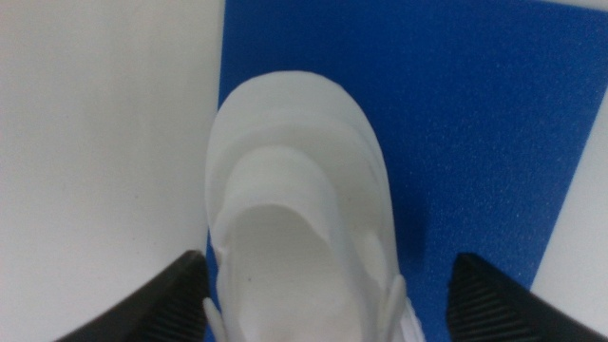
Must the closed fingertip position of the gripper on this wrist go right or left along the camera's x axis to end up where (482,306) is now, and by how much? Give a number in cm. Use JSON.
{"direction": "right", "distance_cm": 3.4}

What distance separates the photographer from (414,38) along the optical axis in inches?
4.74

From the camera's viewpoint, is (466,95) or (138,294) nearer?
(138,294)

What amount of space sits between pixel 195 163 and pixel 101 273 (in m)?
0.054

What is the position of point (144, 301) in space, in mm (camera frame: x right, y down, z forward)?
(-32, 26, 87)

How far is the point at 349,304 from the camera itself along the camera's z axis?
0.126 metres

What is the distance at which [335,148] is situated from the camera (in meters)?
0.126

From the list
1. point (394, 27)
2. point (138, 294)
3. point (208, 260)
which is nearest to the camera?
point (138, 294)

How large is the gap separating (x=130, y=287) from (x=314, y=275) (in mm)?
70

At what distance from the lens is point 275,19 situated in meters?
0.121

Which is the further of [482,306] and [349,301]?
[349,301]

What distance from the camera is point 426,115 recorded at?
127mm

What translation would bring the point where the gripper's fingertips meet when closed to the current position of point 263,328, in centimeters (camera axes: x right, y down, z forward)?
(-1.9, 1.5, 0.8)

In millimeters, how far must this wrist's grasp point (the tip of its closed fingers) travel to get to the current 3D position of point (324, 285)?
6

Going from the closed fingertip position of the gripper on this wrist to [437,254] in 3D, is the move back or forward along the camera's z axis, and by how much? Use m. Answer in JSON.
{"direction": "forward", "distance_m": 0.022}

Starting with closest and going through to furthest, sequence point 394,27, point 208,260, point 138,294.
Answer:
point 138,294, point 394,27, point 208,260

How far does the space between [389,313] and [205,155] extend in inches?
3.04

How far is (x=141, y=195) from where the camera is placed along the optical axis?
0.461 feet

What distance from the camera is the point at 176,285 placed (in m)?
0.094

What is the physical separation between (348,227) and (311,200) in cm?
1.5

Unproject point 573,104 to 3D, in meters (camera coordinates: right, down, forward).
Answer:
(0.077, -0.019, 0.124)

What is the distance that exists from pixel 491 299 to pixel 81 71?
5.03 inches

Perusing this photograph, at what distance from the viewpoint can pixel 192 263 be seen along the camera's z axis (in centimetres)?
10.5

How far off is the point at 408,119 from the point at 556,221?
58 mm

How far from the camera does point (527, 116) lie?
0.413 ft

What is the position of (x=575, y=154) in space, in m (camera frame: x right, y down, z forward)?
(0.081, -0.005, 0.129)

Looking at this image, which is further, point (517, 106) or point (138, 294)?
point (517, 106)
